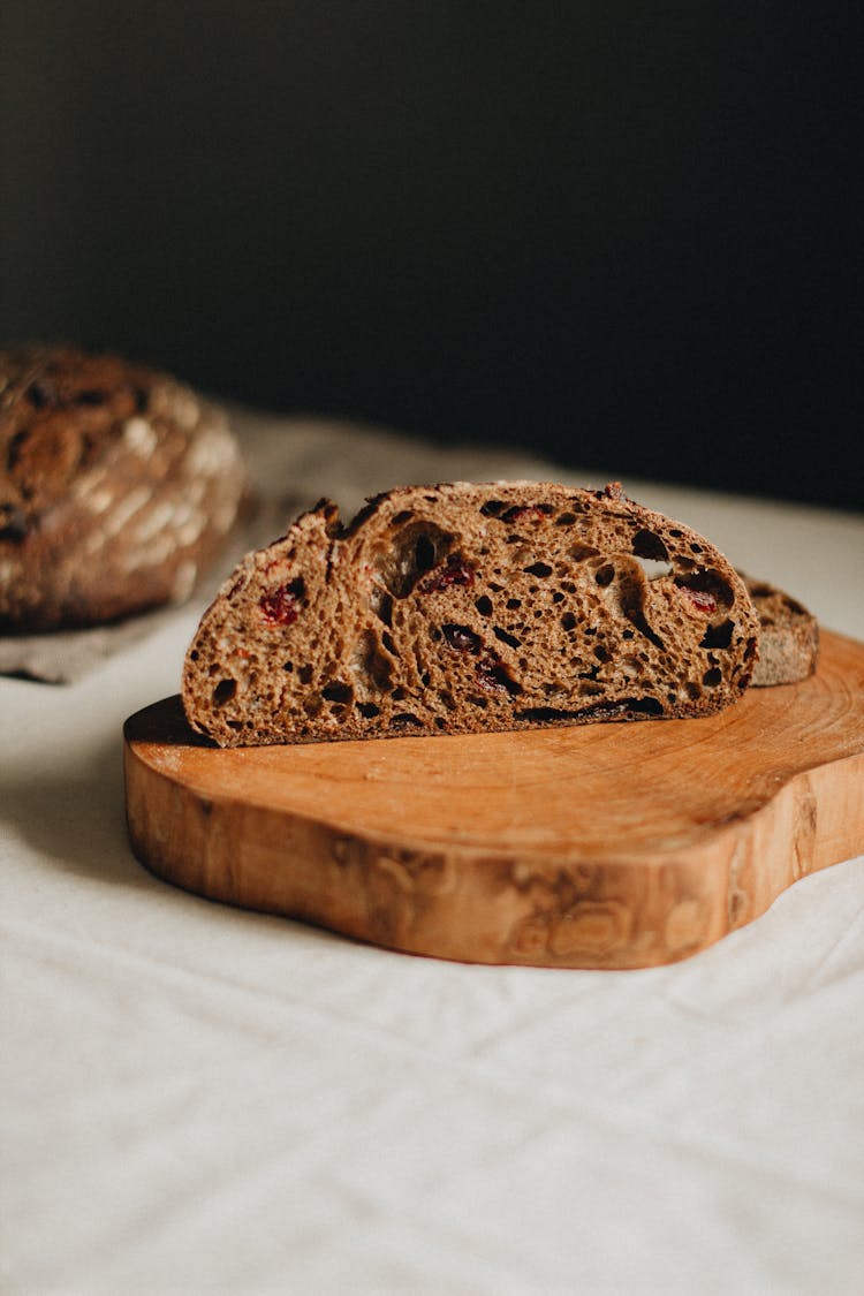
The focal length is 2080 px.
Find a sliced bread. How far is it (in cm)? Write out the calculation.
Pixel: (781, 635)
Edges: (766, 581), (793, 683)
Apparent span = sqrt((793 - 766)**2 + (683 - 581)**2) = 106 px
Real span ~ 3.2 cm
Depth = focal length * real span / apparent span = 2080 * 3.2 / 106 = 62.8 cm
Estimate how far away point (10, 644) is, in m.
0.75
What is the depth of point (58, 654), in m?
0.74
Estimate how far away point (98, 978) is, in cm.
51.1
